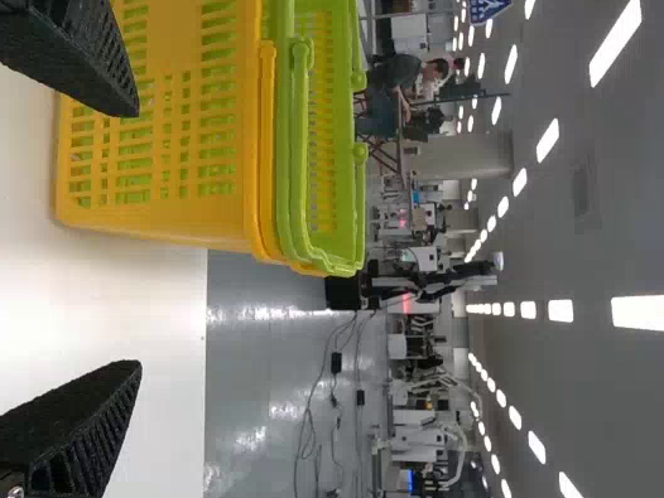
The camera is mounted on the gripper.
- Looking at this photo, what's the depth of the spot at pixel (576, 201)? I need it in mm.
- 5525 millimetres
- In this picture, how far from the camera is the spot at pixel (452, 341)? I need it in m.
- 8.079 metres
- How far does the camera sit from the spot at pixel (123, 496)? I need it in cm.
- 47.9 centimetres
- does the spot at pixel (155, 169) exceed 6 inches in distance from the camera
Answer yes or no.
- Yes
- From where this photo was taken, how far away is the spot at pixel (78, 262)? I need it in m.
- 0.423 metres
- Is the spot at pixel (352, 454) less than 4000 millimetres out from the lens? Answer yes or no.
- No
